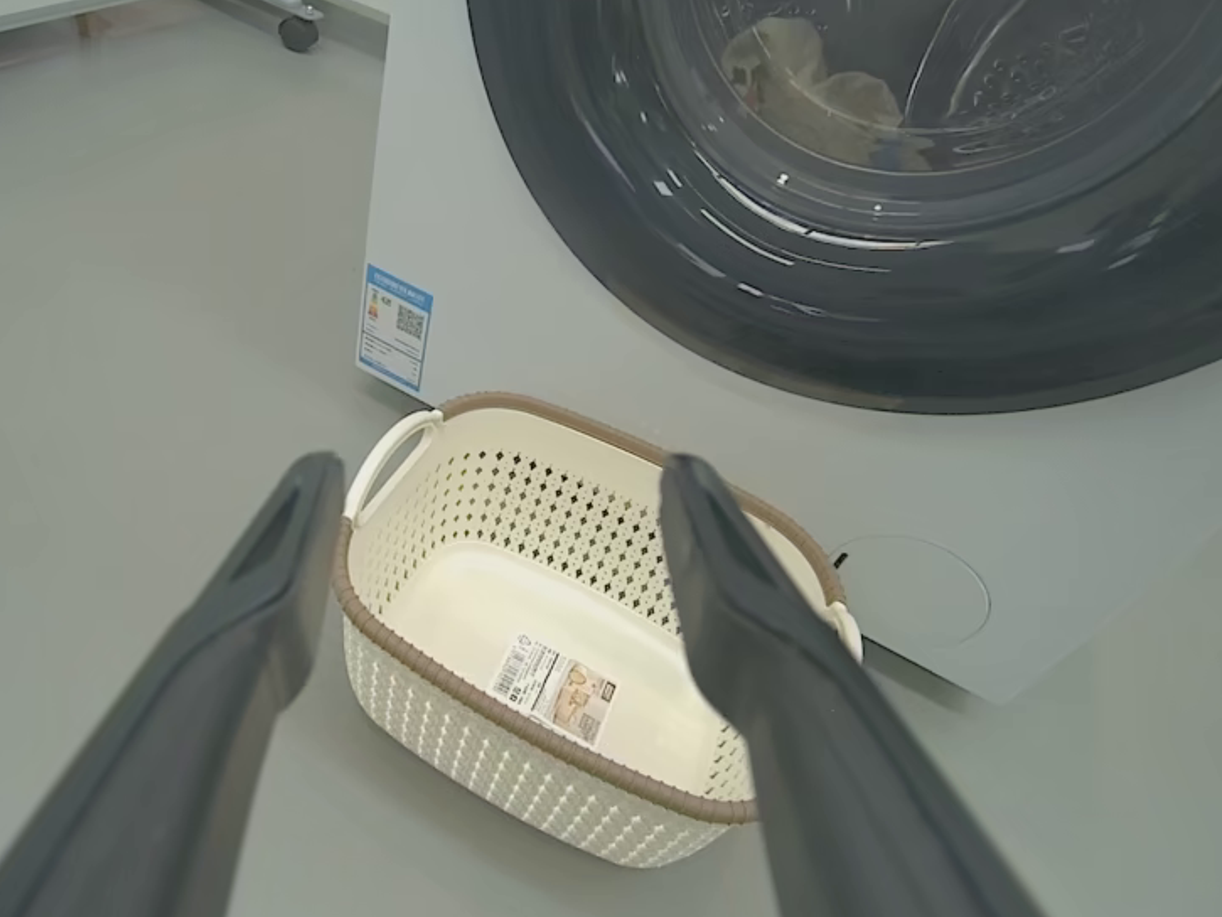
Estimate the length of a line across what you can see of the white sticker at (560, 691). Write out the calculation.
Actual span ≈ 8.1 cm
Edges: (502, 662), (608, 715)
Span in the image = √((608 - 502)² + (715 - 662)²) = 119 px
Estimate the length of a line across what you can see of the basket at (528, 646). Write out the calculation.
Actual span ≈ 28.5 cm
Edges: (459, 398), (585, 849)
Span in the image = √((585 - 459)² + (849 - 398)²) = 468 px
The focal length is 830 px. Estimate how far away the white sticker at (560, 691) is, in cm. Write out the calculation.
Depth = focal length × actual span / span in the image = 830 × 8.1 / 119 = 56.5 cm
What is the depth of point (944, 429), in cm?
51.2
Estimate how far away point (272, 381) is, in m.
0.778
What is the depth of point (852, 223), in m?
0.494
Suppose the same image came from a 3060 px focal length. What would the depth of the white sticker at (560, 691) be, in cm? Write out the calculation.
Depth = focal length × actual span / span in the image = 3060 × 8.1 / 119 = 208.3 cm
